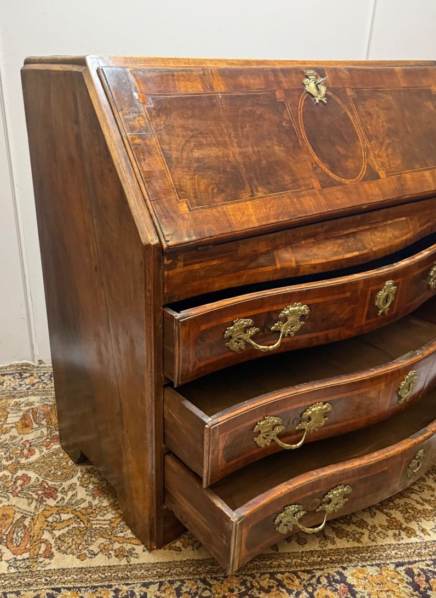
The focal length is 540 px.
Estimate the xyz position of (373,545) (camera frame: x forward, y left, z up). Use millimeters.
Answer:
(1276, -370, -584)

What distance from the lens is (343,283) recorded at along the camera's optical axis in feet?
3.49

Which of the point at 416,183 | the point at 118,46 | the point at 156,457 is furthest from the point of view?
the point at 118,46

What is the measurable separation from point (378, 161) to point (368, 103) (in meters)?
0.16

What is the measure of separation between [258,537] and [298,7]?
5.19ft

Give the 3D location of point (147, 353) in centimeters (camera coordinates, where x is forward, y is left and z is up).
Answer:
(98, 13, -10)

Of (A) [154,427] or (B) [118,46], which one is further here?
(B) [118,46]

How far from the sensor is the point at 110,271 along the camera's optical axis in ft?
3.39

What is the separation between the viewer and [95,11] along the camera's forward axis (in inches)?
60.4

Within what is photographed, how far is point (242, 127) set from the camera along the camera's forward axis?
1.07m

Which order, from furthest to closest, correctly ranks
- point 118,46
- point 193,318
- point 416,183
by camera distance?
point 118,46 > point 416,183 > point 193,318

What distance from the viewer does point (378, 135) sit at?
50.8 inches

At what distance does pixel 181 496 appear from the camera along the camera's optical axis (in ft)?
3.59

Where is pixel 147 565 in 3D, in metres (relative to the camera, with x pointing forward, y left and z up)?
(1.19, 0.16, -0.60)

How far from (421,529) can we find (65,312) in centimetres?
103

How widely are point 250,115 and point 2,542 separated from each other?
3.63ft

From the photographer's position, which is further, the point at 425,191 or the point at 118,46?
the point at 118,46

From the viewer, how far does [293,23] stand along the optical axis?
1758mm

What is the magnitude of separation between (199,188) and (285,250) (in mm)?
221

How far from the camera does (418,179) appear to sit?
1.30 metres

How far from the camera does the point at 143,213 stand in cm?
89

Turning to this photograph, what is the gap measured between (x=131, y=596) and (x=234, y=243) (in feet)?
2.52
